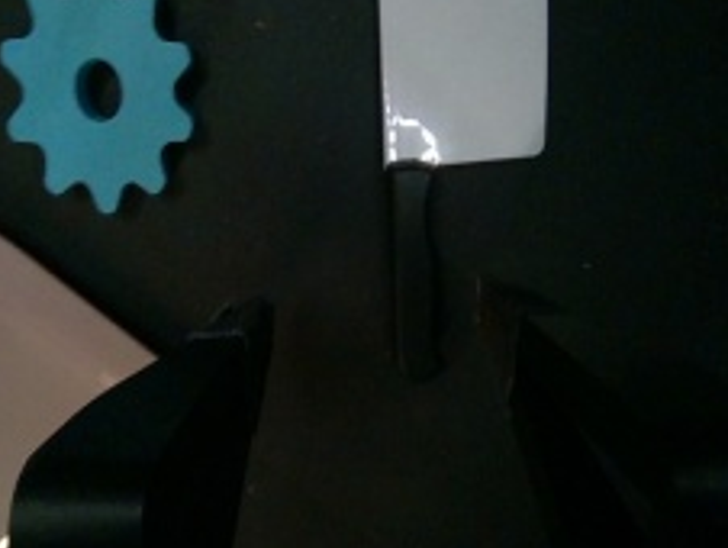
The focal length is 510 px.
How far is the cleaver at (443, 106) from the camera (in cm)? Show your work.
Real size ≈ 5.4 cm
Opposite edges: (385, 108), (542, 103)
Apparent size = √((542 - 385)² + (108 - 103)²) = 157 px
Depth = focal length · real size / apparent size = 510 · 5.4 / 157 = 17.5 cm
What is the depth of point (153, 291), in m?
0.174
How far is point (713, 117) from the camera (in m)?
0.179
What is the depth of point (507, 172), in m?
0.177
